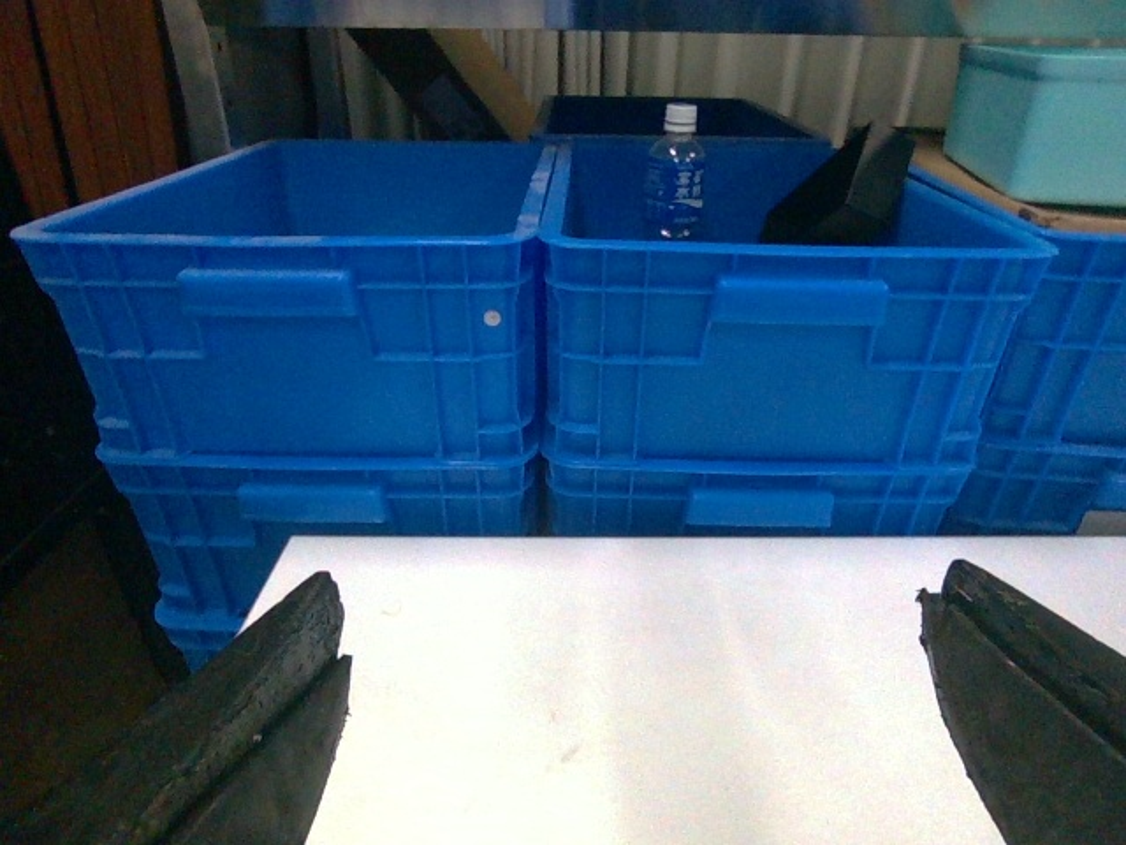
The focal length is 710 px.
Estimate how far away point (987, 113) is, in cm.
60.7
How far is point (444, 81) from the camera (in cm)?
116.3
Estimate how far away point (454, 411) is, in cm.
47.4
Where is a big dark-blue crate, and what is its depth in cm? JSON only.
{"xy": [600, 497], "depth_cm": 51.5}
